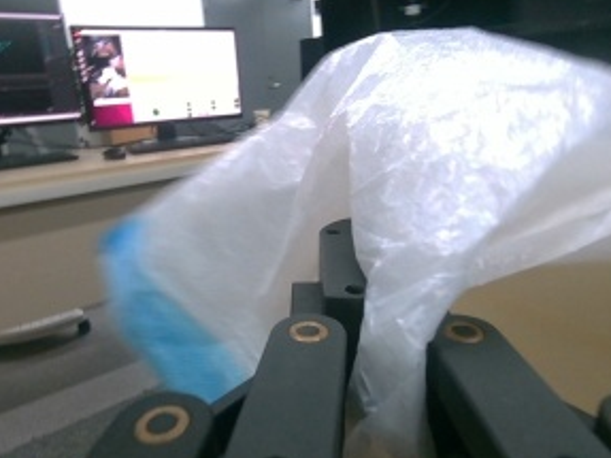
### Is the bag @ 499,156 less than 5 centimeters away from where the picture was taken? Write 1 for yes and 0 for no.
0

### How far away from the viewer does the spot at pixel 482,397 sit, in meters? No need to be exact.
Estimated at 0.06 meters.

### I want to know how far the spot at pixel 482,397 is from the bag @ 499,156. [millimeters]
approx 46 millimeters

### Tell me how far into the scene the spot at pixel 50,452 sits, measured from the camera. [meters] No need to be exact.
It's roughly 1.25 meters from the lens.

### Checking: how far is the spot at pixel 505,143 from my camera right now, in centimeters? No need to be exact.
Depth: 9 centimeters.

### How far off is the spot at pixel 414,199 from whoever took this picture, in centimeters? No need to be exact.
I'd estimate 9 centimeters.

